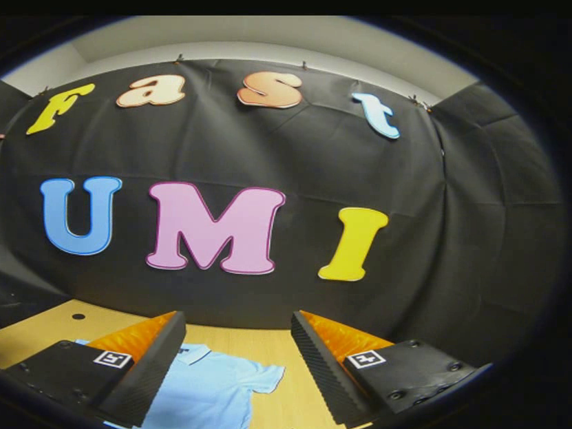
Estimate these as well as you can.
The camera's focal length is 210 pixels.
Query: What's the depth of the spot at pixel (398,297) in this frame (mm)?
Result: 778 mm.
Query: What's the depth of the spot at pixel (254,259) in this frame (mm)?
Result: 581 mm.
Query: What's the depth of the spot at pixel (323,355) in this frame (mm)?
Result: 78 mm.
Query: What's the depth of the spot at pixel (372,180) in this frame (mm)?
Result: 638 mm.
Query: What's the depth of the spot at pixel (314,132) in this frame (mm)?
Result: 570 mm.
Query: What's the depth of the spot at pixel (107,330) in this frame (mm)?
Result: 394 mm.
